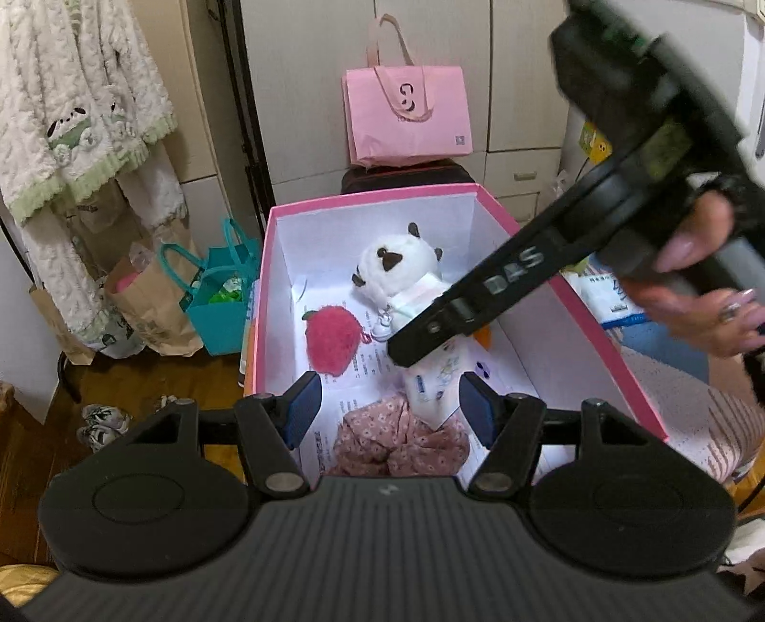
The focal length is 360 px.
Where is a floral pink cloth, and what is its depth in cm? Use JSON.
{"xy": [402, 445], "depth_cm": 19.7}
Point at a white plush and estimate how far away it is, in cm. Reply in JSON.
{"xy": [397, 268], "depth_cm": 31.2}
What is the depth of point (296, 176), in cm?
96.9
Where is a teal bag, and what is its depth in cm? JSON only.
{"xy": [220, 306], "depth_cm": 81.2}
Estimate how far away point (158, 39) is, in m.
0.644
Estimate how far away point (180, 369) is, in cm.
108.7
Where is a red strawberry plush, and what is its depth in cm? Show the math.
Position in the image: (333, 338)
Opposite edges: (308, 362), (351, 312)
Size in pixels = √((351 - 308)² + (362 - 312)²) = 66 px
True size ≈ 5.5 cm
Distance = focal length × true size / size in pixels = 360 × 5.5 / 66 = 30.0 cm
